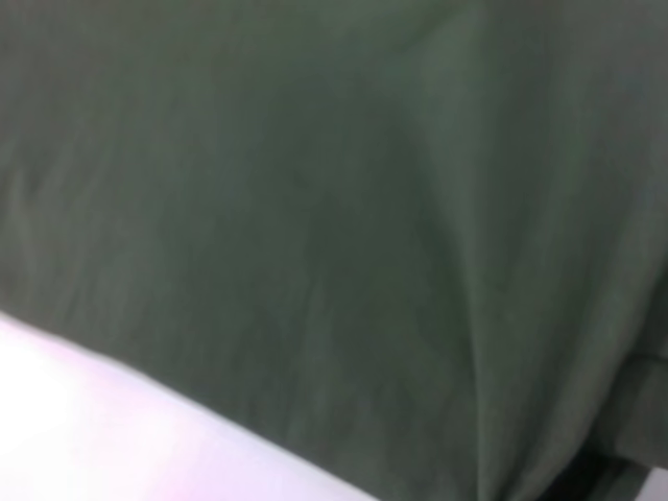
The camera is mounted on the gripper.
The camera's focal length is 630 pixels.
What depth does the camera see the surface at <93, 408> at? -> around 289 millimetres
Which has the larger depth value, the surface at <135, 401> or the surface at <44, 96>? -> the surface at <44, 96>
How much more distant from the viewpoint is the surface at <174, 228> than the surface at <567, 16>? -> around 59 millimetres
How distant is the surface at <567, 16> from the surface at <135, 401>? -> around 230 millimetres
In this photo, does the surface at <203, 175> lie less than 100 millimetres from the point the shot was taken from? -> no
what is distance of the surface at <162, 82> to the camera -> around 293 millimetres
